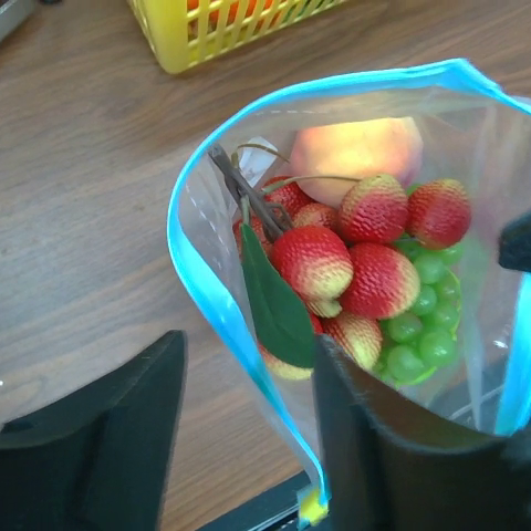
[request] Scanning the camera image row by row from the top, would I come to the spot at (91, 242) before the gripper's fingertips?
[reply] yes
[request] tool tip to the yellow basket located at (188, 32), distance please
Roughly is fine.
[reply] around 24 centimetres
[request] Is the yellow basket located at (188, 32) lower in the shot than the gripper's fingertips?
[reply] no
